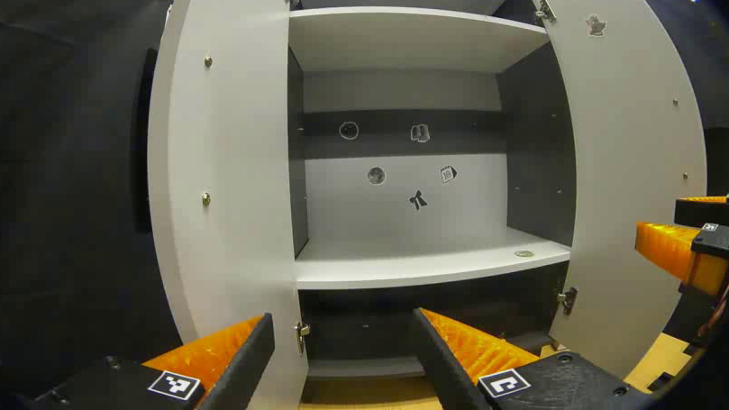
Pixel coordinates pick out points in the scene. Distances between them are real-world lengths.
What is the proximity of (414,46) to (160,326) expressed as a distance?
1090 mm

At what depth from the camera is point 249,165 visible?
228mm

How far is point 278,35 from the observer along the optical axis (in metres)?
0.308

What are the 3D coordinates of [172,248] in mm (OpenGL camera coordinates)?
(-93, -26, -117)

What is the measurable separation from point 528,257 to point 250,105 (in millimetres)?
445

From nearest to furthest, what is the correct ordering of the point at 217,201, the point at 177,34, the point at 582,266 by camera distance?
1. the point at 177,34
2. the point at 217,201
3. the point at 582,266

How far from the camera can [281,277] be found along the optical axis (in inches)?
12.17

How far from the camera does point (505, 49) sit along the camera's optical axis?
1.549 feet

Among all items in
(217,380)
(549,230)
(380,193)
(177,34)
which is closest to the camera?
(217,380)

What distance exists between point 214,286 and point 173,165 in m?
0.087

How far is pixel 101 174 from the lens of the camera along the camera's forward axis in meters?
0.527

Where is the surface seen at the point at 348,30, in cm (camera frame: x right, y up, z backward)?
(-2.4, 35.6, -42.9)

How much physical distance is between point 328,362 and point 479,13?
0.932 meters

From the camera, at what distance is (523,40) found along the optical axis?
1.361ft

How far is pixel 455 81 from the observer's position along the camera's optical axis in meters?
0.640

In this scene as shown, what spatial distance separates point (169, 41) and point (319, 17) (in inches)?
14.58

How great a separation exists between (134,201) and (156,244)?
78.1 cm

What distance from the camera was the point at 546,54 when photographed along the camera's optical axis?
41.1 cm

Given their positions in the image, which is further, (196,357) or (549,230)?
(549,230)

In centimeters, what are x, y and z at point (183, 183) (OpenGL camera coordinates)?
(-9.4, 1.2, -12.8)

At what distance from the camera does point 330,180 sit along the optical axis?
2.093 ft

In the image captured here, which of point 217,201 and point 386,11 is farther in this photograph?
point 386,11
